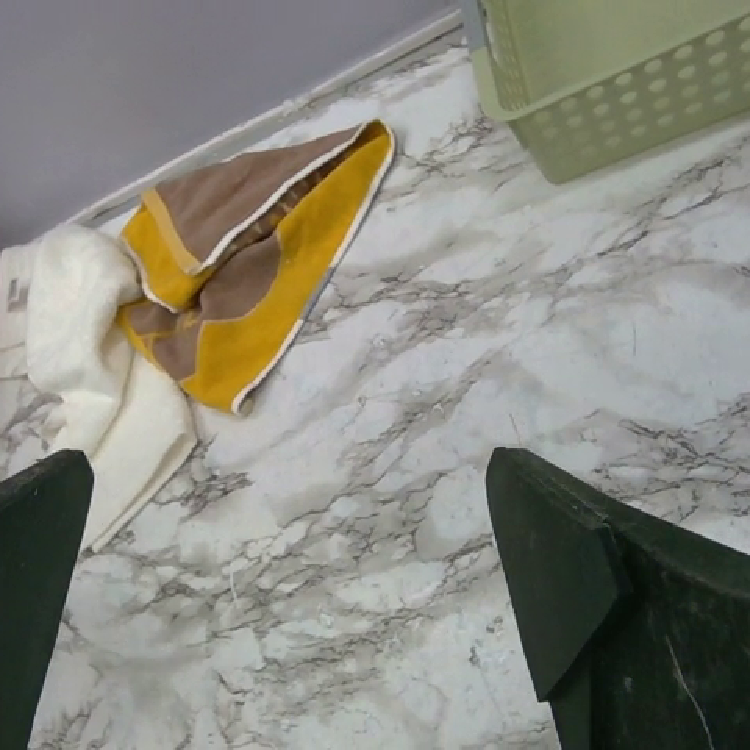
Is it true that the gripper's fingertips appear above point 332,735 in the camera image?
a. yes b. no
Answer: a
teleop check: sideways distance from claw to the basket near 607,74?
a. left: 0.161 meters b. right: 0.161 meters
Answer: b
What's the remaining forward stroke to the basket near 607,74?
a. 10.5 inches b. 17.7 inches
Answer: a
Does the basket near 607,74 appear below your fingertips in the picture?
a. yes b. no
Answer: b
